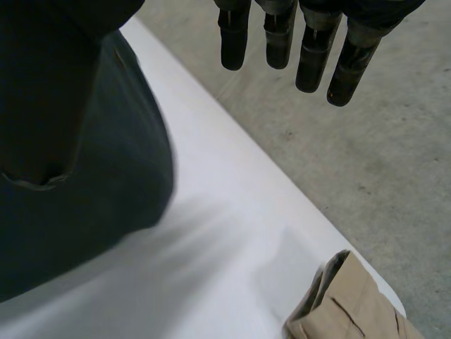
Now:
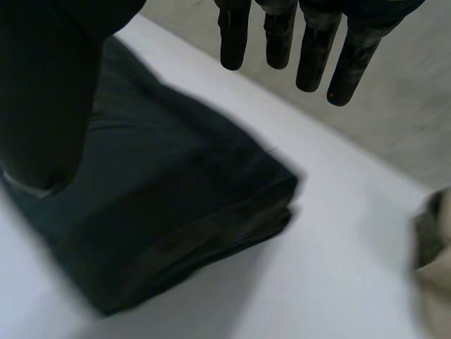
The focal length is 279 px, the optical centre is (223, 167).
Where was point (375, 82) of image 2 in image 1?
[329, 136]
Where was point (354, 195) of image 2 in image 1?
[271, 238]
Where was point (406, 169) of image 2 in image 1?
[340, 223]
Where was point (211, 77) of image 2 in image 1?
[177, 92]
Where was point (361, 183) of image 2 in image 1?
[285, 228]
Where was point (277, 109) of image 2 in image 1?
[233, 137]
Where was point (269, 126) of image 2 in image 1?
[214, 152]
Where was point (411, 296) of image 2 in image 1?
out of view
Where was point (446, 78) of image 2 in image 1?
[387, 148]
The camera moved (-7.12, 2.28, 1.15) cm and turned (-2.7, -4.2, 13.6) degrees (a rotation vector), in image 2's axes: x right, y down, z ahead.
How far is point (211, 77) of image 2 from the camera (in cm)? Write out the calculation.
Same point in image 1: (177, 92)
Lens distortion: small
Corrected for the turn = (177, 92) rotated by (2.7, 4.2, -13.6) degrees = (179, 89)
Shift in x = 179 − 211 = -32 px
Pixels from centre = 179 − 223 = -44 px
Depth = (focal length × move right − pixels from centre × move ahead) / shift = (279 × (-7.12) − (-44) × 1.15) / (-32) = (-1986.48 − (-50.6)) / (-32) = -1935.88 / (-32) = 60.5 cm
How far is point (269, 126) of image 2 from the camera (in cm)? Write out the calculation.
Same point in image 1: (214, 152)
Lens distortion: small
Corrected for the turn = (214, 152) rotated by (2.7, 4.2, -13.6) degrees = (229, 139)
Shift in x = 229 − 269 = -40 px
Pixels from centre = 229 − 223 = 6 px
Depth = (focal length × move right − pixels from centre × move ahead) / shift = (279 × (-7.12) − 6 × 1.15) / (-40) = (-1986.48 − 6.9) / (-40) = -1993.38 / (-40) = 49.8 cm
